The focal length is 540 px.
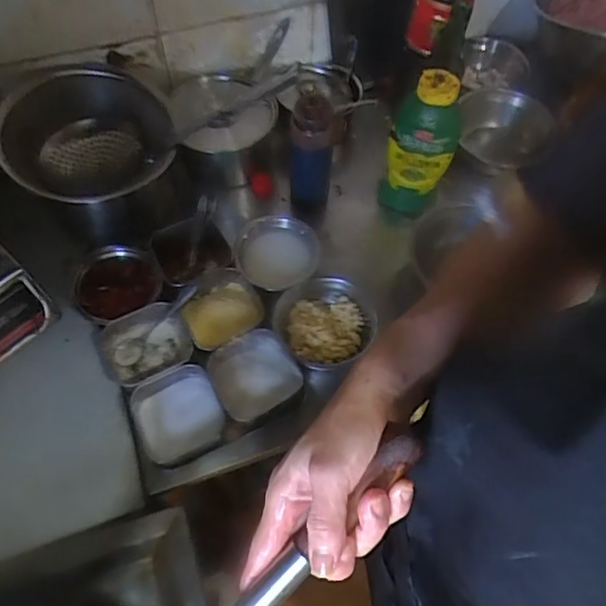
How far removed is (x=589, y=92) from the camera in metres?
0.867

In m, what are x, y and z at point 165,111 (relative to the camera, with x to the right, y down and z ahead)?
(-0.226, -0.315, 0.894)

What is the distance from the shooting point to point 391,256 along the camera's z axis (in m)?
0.922

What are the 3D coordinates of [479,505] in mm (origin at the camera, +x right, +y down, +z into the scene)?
(110, 127, 337)

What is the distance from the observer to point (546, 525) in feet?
0.952

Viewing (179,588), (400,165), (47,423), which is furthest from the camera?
(400,165)

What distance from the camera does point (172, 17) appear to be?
1.026 m

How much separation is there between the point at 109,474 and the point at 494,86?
0.869 meters

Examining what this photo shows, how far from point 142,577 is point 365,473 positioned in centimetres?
43.5

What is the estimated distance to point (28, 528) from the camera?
0.660 meters

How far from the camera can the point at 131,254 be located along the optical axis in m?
0.826

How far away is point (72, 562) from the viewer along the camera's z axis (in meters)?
0.648

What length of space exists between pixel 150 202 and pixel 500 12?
706 mm

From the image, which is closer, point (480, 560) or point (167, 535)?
point (480, 560)

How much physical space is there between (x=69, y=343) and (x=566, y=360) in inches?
27.98

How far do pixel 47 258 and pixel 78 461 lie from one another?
1.393 feet

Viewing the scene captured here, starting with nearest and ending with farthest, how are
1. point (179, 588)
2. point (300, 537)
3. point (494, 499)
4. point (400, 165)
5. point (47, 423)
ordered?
point (494, 499)
point (300, 537)
point (179, 588)
point (47, 423)
point (400, 165)

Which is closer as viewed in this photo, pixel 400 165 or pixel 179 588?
pixel 179 588

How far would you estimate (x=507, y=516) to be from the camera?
1.031 ft

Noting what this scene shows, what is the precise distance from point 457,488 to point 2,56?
90.3 centimetres

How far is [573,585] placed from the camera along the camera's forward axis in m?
0.277

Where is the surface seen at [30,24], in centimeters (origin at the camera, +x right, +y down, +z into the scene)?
(-40.6, -41.5, 81.4)

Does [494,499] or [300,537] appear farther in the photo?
[300,537]
